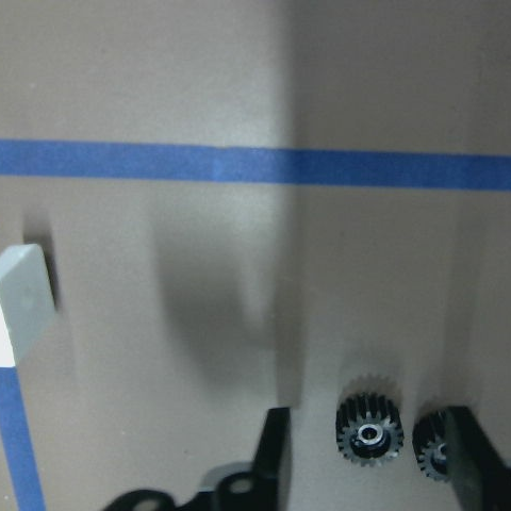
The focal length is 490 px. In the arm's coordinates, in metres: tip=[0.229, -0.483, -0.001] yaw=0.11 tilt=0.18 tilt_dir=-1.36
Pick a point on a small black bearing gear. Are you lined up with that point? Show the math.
Small black bearing gear: pixel (367, 417)
Spot straight below the gripper: (367, 433)
Error right in the picture ≈ 0.000 m
Error up in the picture ≈ 0.007 m
Picture right, in the arm's axes = (cos(yaw), sin(yaw)) = (cos(0.11), sin(0.11)) = (0.994, 0.110)
Picture up, in the arm's axes = (-sin(yaw), cos(yaw)) = (-0.110, 0.994)
Move = error right * picture right + error up * picture up = 0.000 * (0.994, 0.110) + 0.007 * (-0.110, 0.994) = (-0.001, 0.007) m
New position = tip + move = (0.229, -0.483) + (-0.001, 0.007) = (0.228, -0.476) m
Distance to move = sqrt((-0.001)^2 + 0.007^2) = 0.007 m
Lined up (within 0.02 m)? 0.007 < 0.02, so yes
